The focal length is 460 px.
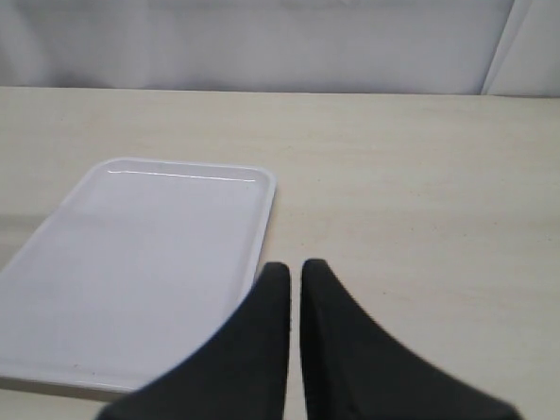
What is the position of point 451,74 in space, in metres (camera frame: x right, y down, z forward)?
(0.246, -0.195, 0.663)

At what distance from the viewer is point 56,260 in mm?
407

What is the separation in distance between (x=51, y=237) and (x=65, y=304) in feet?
0.287

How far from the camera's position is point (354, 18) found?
24.49 inches

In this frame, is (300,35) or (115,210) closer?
(115,210)

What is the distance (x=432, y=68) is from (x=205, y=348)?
2.184 ft

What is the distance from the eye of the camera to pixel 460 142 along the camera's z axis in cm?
57.1

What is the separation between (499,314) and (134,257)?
0.981ft

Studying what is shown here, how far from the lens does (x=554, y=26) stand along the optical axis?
1.975ft

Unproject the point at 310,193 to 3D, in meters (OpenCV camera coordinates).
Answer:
(0.032, -0.018, 0.486)

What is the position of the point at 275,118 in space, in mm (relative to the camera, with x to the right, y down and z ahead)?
(-6, -124, 625)

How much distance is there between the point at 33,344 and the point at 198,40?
464 millimetres

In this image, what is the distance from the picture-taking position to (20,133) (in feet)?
1.927

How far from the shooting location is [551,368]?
327mm

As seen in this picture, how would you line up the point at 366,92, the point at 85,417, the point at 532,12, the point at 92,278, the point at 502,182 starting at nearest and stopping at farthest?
the point at 85,417 → the point at 92,278 → the point at 502,182 → the point at 532,12 → the point at 366,92

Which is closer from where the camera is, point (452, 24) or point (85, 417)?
point (85, 417)

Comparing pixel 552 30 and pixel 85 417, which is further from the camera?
pixel 552 30

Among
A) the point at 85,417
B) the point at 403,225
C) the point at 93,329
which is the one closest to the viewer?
the point at 85,417

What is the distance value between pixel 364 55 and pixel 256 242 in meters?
0.371

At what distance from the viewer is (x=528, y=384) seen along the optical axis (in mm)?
317

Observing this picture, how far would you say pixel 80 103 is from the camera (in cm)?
65.9

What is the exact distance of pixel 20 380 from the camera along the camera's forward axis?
318mm

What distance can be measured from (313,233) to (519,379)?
0.195 meters
